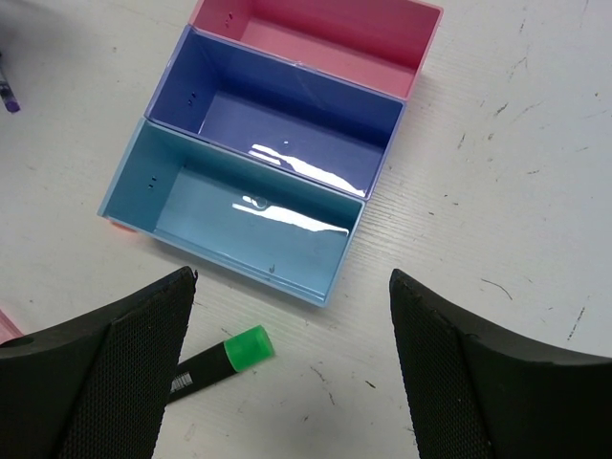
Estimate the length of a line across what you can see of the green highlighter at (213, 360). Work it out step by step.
True span ≈ 2.7 cm
Opposite edges: (208, 348), (222, 380)
Span in the image = √((222 - 208)² + (380 - 348)²) = 35 px
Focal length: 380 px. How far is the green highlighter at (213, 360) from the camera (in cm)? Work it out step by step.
Distance = focal length × true span / span in the image = 380 × 2.7 / 35 = 29.3 cm
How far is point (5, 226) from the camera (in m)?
0.334
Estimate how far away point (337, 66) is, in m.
0.329
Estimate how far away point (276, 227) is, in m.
0.315
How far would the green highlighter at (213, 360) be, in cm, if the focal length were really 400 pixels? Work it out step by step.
Distance = focal length × true span / span in the image = 400 × 2.7 / 35 = 30.9 cm
